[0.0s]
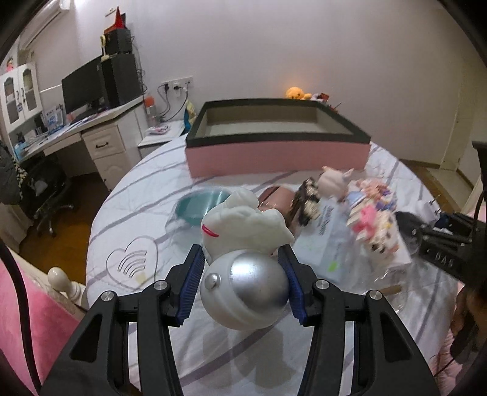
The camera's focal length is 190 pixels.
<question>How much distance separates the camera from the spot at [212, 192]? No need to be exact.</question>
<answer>150 mm</answer>
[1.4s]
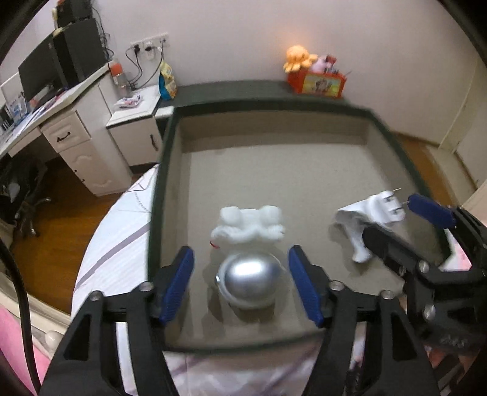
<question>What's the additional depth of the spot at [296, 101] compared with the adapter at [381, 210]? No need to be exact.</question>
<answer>82 mm</answer>
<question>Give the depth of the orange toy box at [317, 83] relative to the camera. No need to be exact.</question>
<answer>846 mm</answer>
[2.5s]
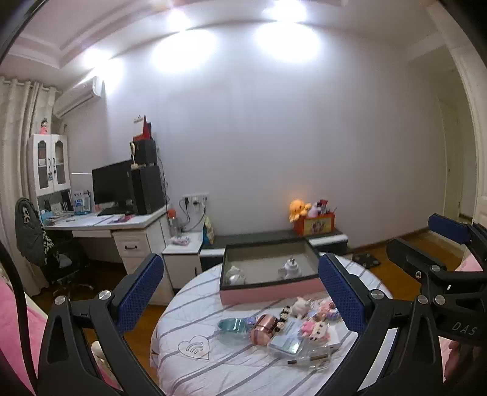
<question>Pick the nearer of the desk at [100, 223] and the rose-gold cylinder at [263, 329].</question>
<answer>The rose-gold cylinder</answer>
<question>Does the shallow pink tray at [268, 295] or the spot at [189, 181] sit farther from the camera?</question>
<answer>The spot at [189, 181]</answer>
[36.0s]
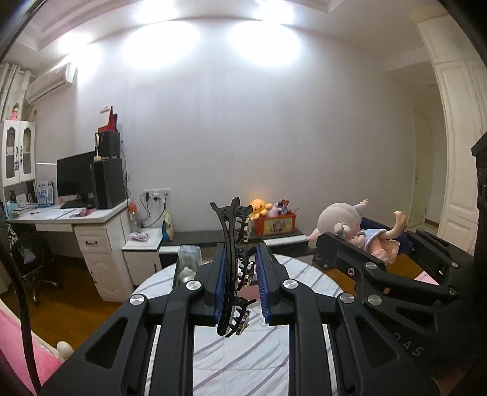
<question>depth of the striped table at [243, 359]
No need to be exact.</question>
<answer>237 mm</answer>
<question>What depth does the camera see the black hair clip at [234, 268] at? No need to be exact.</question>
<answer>101 mm</answer>
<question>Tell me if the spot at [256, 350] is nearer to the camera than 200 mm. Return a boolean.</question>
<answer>False</answer>
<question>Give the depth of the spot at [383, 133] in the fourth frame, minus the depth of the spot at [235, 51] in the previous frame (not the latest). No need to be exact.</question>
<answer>415 mm</answer>
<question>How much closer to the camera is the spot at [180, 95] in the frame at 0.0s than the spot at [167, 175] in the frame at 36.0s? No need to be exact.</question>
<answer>283 mm</answer>
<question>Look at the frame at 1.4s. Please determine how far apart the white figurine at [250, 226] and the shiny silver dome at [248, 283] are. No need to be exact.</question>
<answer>37 mm</answer>
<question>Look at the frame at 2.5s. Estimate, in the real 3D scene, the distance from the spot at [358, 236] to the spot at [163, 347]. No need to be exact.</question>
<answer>1964 mm</answer>
